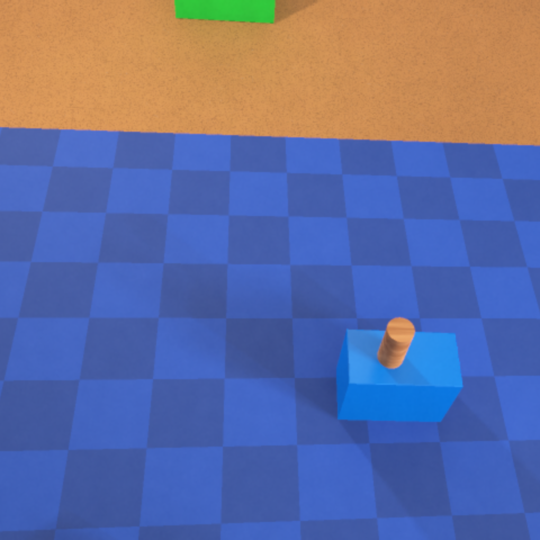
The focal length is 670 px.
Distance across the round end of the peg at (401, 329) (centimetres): 1.7
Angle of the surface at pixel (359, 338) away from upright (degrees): 90
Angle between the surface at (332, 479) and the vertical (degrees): 90
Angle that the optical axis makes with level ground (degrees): 55
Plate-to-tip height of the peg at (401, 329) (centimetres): 3.6
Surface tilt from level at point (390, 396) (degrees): 90
